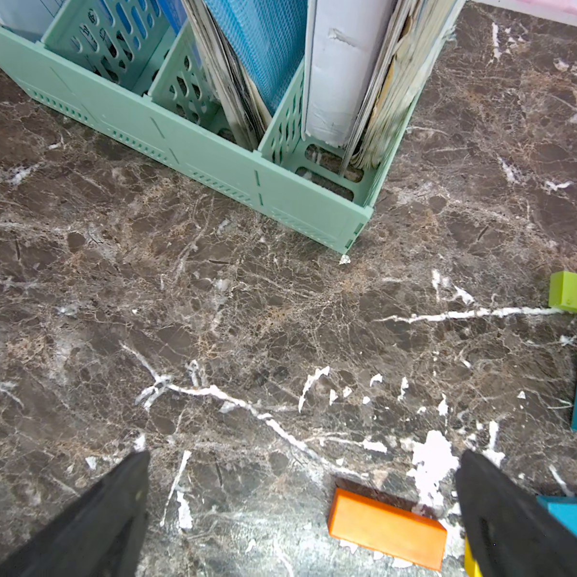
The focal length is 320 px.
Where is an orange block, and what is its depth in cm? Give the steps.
Location: (386, 529)
Edge pixels: (331, 511), (444, 548)
Span in pixels = √((444 − 331)² + (548 − 511)²) = 119 px
Actual span ≈ 9.2 cm
Distance = focal length × actual span ÷ span in pixels = 320 × 9.2 ÷ 119 = 24.7 cm
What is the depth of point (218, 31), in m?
0.184
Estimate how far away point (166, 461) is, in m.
0.262
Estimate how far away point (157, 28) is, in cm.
29.9
